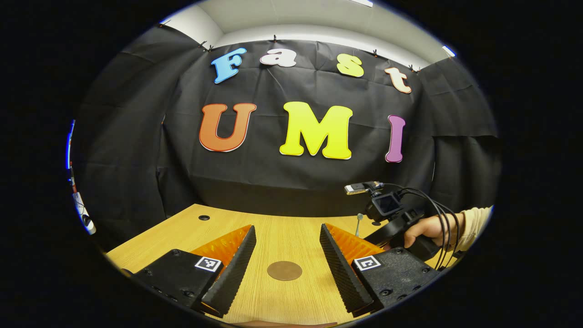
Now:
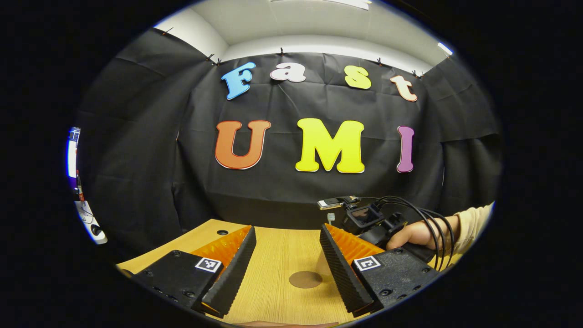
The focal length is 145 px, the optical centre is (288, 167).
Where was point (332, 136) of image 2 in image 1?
[319, 121]
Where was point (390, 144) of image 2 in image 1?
[379, 132]
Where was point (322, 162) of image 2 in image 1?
[307, 146]
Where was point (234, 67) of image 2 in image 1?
[225, 52]
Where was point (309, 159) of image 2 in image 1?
[294, 142]
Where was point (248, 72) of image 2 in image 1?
[238, 57]
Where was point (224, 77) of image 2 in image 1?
[213, 62]
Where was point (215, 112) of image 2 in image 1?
[201, 96]
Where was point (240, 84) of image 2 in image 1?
[228, 69]
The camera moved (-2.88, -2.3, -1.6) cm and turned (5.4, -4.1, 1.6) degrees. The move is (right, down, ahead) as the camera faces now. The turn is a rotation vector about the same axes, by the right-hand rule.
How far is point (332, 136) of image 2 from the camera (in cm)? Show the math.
In image 1: (319, 121)
Lens distortion: too large to triangulate
Depth: about 68.3 cm
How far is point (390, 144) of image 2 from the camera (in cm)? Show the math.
In image 1: (379, 132)
Lens distortion: too large to triangulate
Depth: about 64.3 cm
